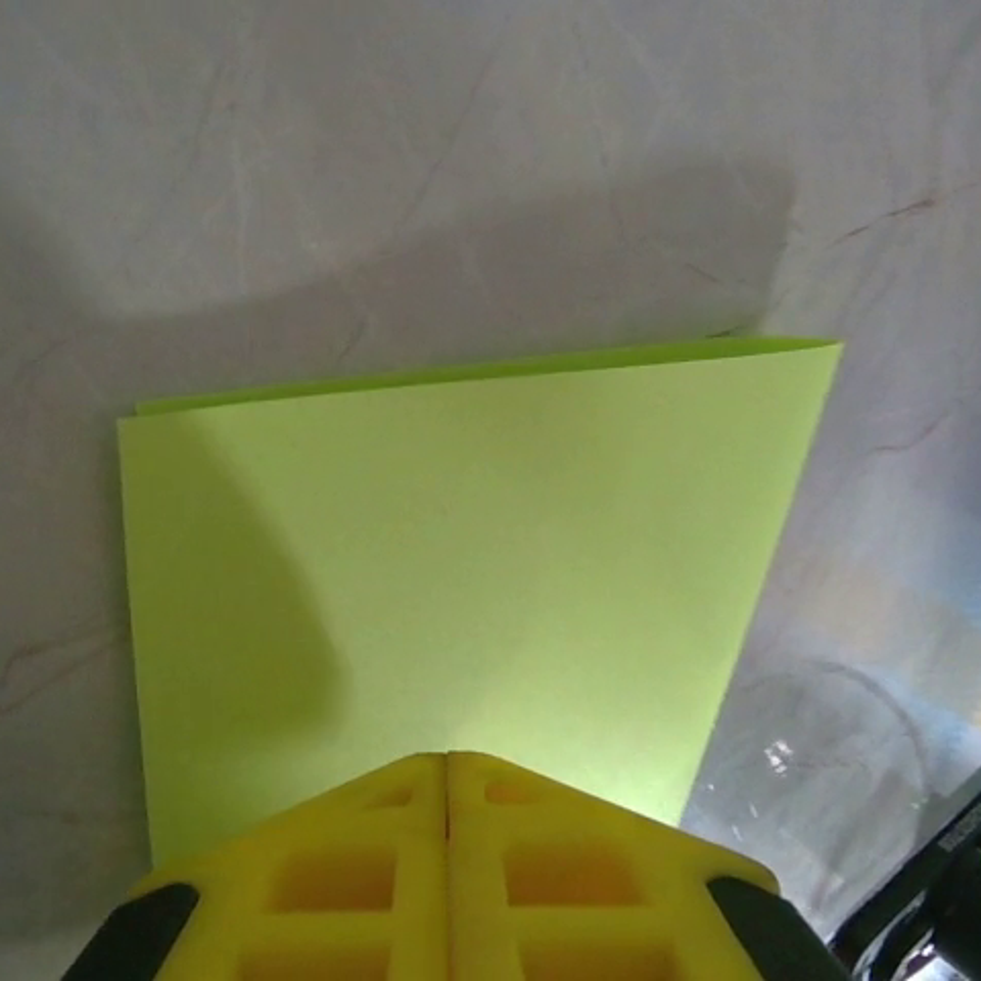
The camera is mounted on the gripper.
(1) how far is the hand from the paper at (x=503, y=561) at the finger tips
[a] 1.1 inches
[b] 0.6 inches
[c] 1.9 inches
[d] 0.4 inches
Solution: a
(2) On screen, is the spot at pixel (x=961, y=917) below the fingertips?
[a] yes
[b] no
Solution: a
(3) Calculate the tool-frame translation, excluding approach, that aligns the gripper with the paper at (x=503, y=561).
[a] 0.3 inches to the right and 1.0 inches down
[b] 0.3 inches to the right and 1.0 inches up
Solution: b
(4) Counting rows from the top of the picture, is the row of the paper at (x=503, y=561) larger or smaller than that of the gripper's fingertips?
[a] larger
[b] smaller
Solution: b
